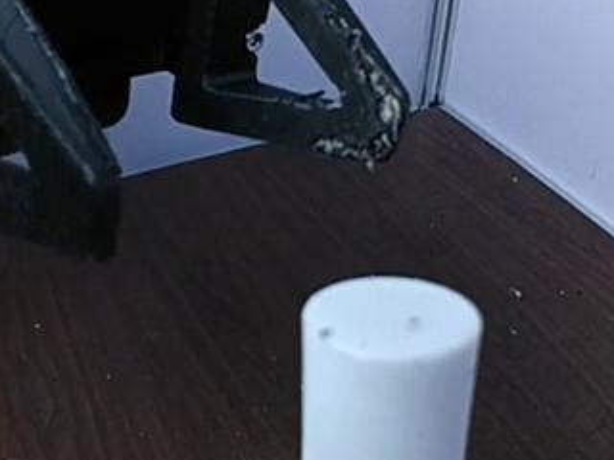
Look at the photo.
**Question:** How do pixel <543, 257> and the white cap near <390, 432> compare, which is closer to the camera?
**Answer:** The white cap near <390, 432>

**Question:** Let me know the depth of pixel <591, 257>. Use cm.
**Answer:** 65.9 cm

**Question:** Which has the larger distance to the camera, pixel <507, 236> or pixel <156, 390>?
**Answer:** Pixel <507, 236>

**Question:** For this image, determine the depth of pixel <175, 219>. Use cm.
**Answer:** 68.4 cm

